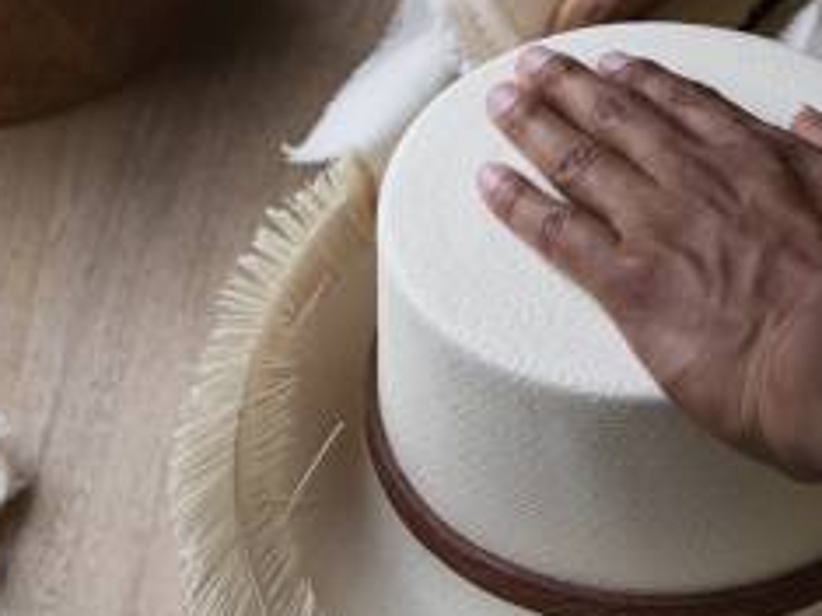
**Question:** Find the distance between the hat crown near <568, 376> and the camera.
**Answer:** I'd estimate 115.0cm.

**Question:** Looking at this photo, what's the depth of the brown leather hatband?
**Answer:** Around 116.7cm.

